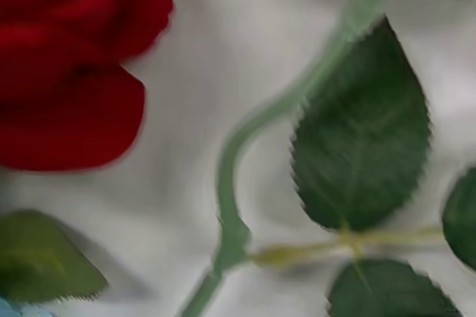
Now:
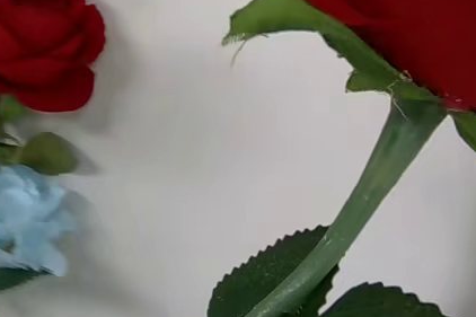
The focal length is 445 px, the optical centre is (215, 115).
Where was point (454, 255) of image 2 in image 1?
out of view
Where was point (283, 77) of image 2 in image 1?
out of view
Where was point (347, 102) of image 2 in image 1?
out of view
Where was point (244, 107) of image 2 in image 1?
out of view
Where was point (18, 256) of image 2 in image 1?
out of view
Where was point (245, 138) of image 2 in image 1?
out of view
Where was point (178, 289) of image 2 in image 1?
out of view
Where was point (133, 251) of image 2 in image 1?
out of view
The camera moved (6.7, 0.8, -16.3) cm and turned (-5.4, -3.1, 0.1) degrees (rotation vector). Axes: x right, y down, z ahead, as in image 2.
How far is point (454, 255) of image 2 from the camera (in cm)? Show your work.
Match in image 1: out of view, so can't triangulate
Estimated depth ≈ 24.7 cm
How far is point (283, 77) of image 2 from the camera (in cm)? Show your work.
Match in image 1: out of view, so can't triangulate
Estimated depth ≈ 26.5 cm
